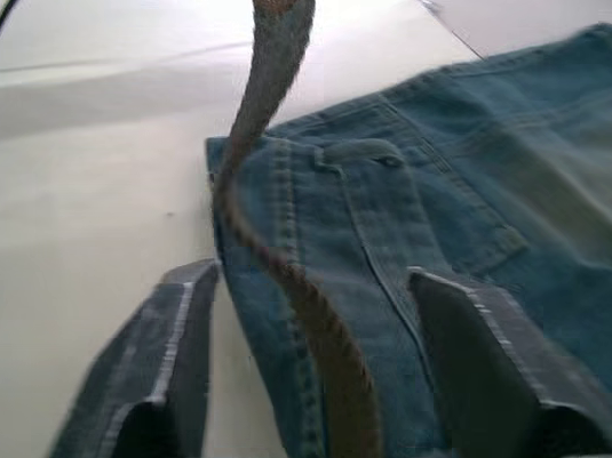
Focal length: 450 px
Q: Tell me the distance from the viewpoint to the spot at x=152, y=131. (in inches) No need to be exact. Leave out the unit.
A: 12
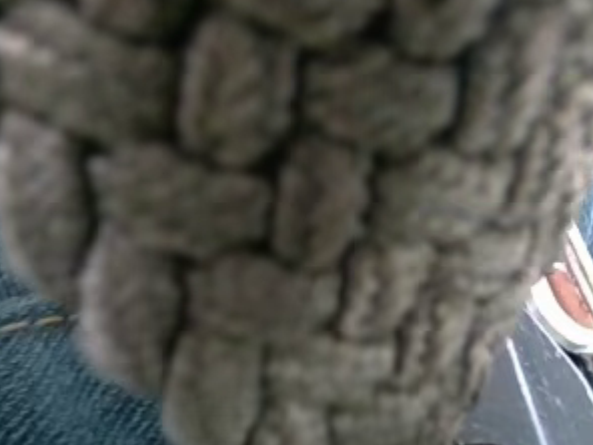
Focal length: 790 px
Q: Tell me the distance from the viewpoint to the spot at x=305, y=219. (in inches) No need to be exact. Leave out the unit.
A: 2
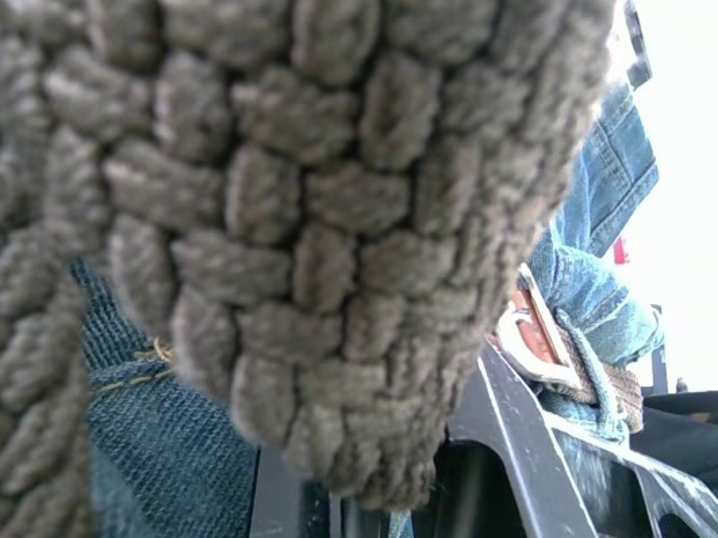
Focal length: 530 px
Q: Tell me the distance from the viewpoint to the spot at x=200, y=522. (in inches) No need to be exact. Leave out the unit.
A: 3
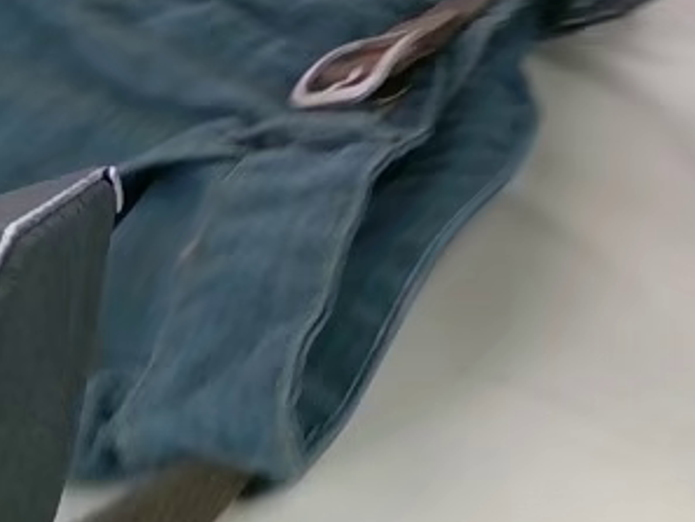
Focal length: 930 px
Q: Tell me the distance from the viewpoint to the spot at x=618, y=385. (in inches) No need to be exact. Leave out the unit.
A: 10
